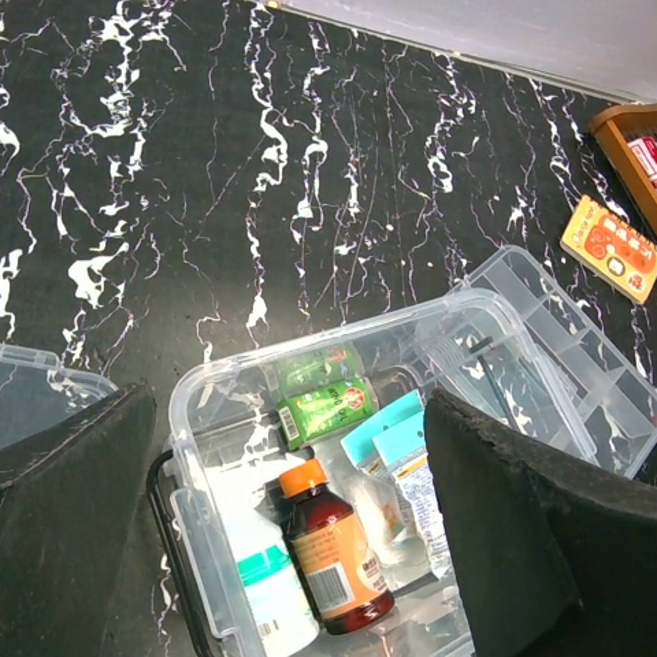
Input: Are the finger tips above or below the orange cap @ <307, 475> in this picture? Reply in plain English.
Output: In the picture, the finger tips are above the orange cap @ <307, 475>.
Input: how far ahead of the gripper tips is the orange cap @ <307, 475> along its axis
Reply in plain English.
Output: 6.6 cm or so.
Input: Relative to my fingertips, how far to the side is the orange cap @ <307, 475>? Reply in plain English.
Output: About 1.1 cm to the right, I think.
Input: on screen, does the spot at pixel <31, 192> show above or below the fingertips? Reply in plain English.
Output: The spot at pixel <31, 192> appears above the fingertips in the shot.
